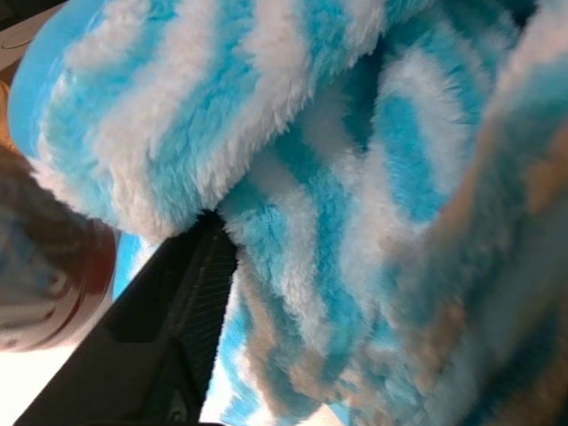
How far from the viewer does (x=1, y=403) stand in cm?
27.8

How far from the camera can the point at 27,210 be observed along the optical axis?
15.1 cm

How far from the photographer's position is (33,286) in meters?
0.160

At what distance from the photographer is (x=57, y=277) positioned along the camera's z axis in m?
0.167

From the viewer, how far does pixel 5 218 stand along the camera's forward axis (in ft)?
0.473

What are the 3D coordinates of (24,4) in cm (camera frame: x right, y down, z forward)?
(-17.4, -14.2, 35.8)

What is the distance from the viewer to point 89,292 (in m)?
0.186

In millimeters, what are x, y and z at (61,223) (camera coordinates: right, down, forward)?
(-69, 3, 165)

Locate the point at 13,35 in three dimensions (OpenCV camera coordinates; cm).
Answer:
(-18.2, -12.1, 36.0)

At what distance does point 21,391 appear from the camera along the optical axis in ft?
0.915

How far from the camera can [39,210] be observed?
15.6cm

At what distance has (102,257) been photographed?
0.621 feet
